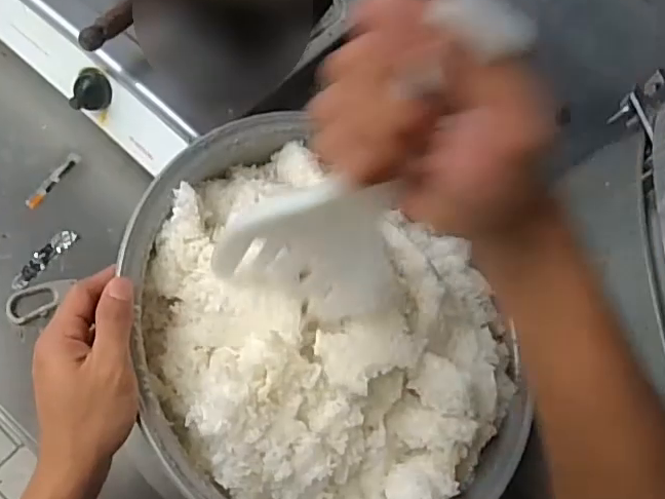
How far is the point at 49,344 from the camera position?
343 millimetres

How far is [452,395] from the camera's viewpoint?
411mm

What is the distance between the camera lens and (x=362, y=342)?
0.400 metres

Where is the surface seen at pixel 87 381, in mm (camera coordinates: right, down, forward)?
(-137, 74, 331)

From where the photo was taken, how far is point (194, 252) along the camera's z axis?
0.425 metres

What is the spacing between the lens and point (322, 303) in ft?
1.331

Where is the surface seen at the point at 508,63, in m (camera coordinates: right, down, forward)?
(0.061, -0.061, 0.199)

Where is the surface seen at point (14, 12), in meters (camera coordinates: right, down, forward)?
(-0.326, -0.268, 0.587)

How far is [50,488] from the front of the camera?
0.319 metres

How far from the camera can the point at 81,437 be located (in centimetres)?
32.4

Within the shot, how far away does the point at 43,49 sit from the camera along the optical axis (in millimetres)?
604

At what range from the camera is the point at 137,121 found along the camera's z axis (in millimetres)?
616
